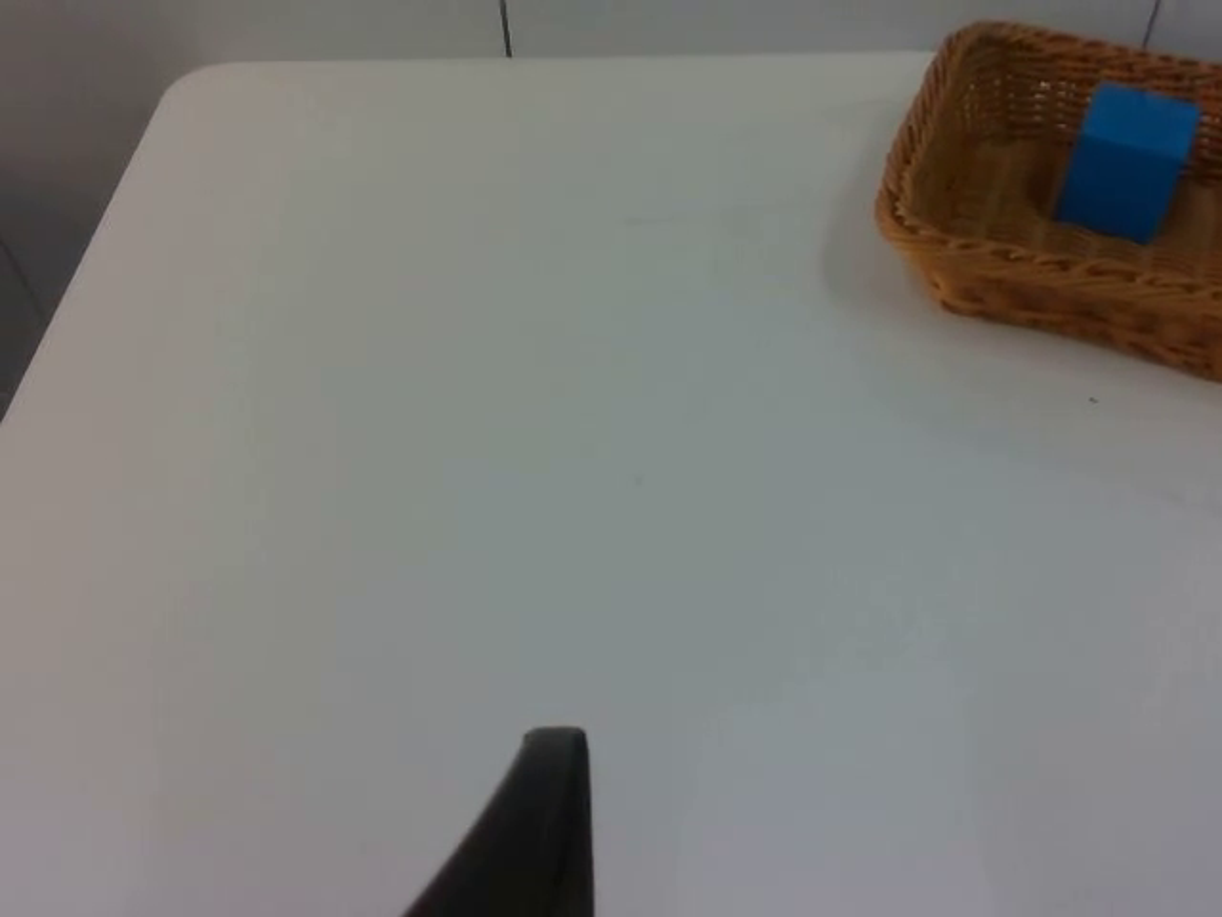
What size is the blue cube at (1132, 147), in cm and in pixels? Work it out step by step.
Physical span ≈ 7.0 cm
Endpoints: (1106, 234), (1150, 92)
Span in the image = sqrt((1150 - 1106)^2 + (234 - 92)^2) = 149 px
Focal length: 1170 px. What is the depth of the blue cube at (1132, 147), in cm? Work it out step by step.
Distance from the camera = focal length * physical span / span in the image = 1170 * 7.0 / 149 = 55.0 cm
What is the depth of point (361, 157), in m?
0.685
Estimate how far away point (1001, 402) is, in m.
0.543
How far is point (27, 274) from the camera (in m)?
0.878
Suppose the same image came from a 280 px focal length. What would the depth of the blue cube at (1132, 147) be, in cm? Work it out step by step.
Distance from the camera = focal length * physical span / span in the image = 280 * 7.0 / 149 = 13.2 cm
